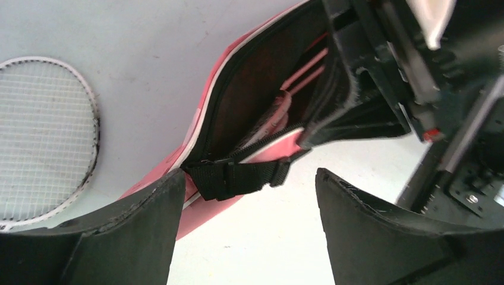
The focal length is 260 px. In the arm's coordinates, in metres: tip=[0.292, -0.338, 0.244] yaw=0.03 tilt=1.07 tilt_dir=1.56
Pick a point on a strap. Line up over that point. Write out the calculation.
Strap: pixel (226, 179)
Spot straight below the gripper: (248, 176)
Error right in the image ≈ -0.014 m
Error up in the image ≈ -0.003 m
Image right, in the arm's axes = (cos(yaw), sin(yaw)) = (cos(0.03), sin(0.03)) = (1.000, 0.030)
Image up, in the arm's axes = (-sin(yaw), cos(yaw)) = (-0.030, 1.000)
Move = error right × image right + error up × image up = -0.014 × (1.000, 0.030) + (-0.003) × (-0.030, 1.000) = (-0.014, -0.003) m
Target = tip + move = (0.292, -0.338) + (-0.014, -0.003) = (0.278, -0.341) m
Length of the move = √((-0.014)² + (-0.003)²) = 0.014 m
Lined up already (within 0.02 m)? 0.014 < 0.02, so yes
